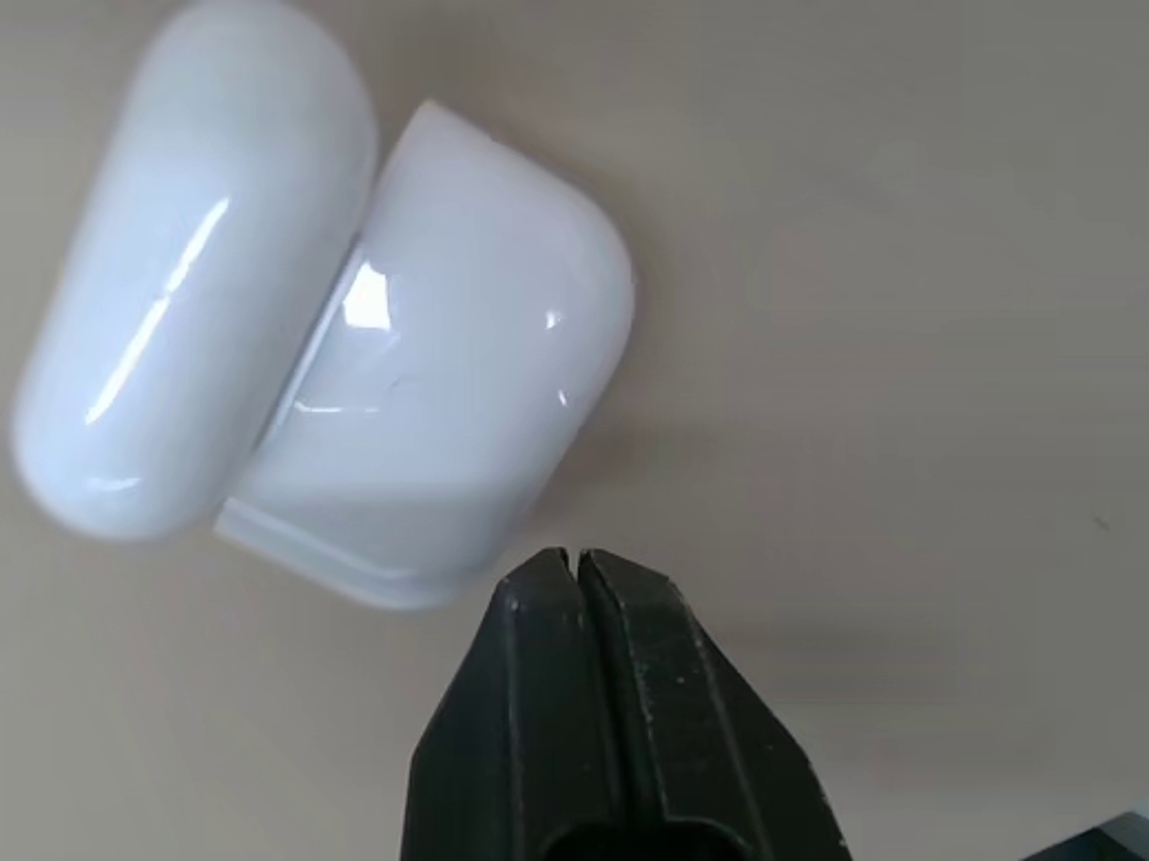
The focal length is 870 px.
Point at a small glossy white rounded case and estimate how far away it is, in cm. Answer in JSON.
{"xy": [335, 366], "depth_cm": 8.6}
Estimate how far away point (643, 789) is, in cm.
6.2
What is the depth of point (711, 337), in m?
0.09
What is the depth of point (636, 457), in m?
0.10
